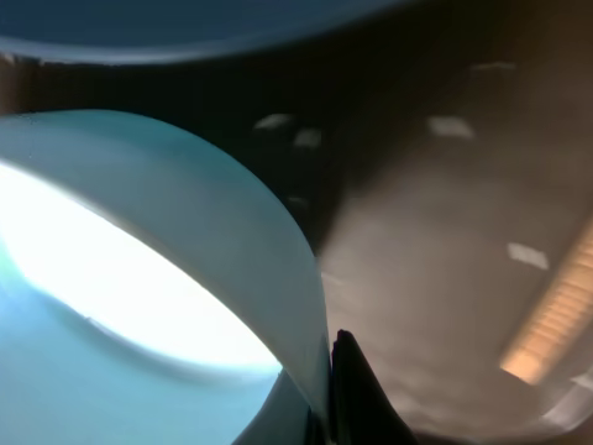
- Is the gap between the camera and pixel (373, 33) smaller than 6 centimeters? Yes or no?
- No
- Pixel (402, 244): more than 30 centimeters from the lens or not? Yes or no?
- No
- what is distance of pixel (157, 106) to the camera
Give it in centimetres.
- About 11.3 centimeters
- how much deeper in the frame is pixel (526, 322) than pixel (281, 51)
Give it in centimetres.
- About 3.3 centimeters
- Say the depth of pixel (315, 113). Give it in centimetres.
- About 10.8 centimeters
